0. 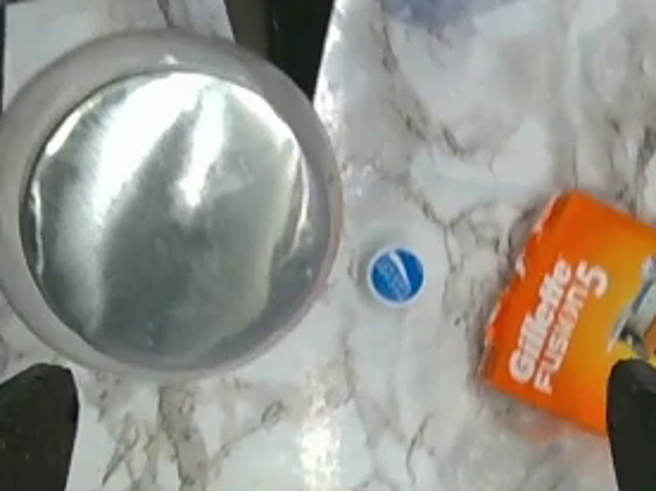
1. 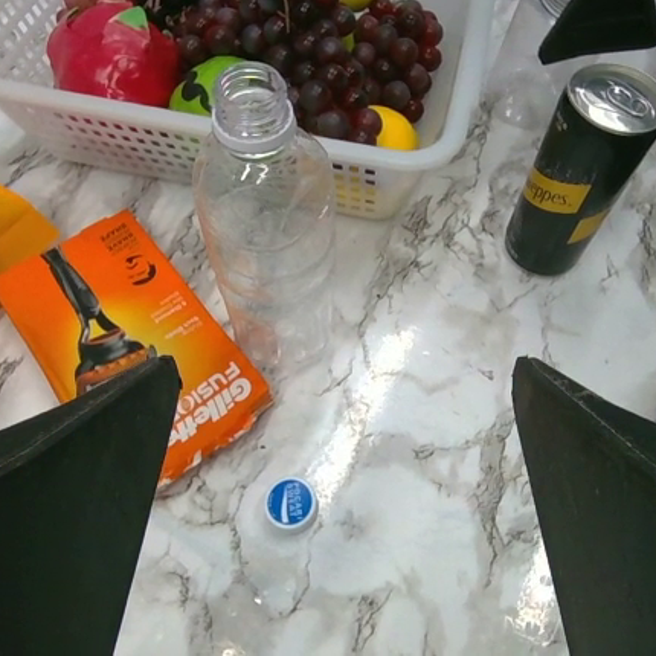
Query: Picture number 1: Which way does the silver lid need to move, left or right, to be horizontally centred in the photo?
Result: left
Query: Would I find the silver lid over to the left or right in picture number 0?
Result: left
